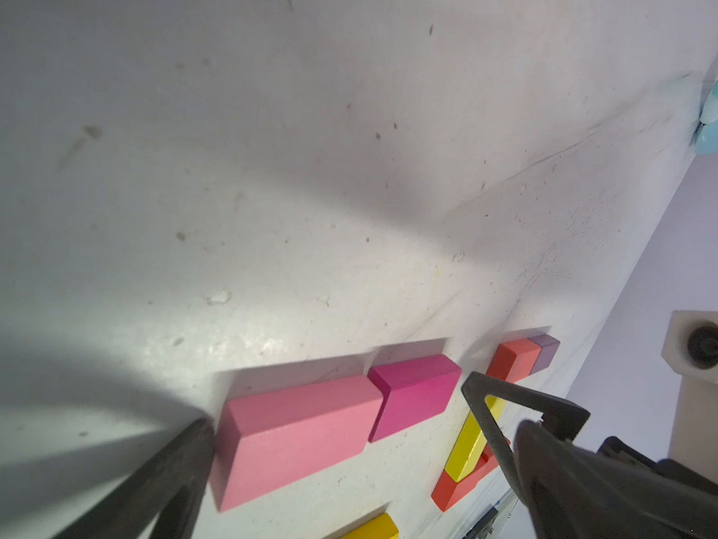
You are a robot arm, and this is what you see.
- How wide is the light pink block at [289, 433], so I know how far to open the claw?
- Just about 0.033 m.
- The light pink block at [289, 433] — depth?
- 0.098 m from the camera.
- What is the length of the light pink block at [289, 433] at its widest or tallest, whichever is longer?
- It measures roughly 0.062 m.
